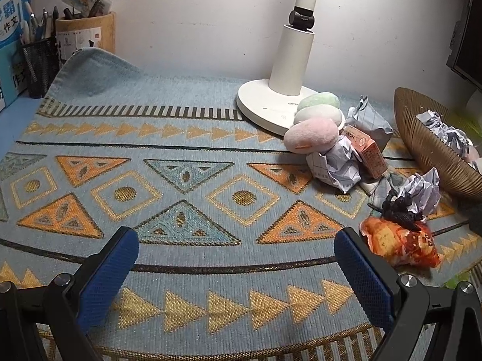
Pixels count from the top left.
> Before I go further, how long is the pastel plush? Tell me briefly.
About 5.4 cm.
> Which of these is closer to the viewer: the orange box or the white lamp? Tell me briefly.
The orange box, it seems.
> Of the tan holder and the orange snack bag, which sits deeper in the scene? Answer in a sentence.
The tan holder lies farther out.
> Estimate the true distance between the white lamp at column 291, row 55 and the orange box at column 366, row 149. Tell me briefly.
roughly 17.3 cm
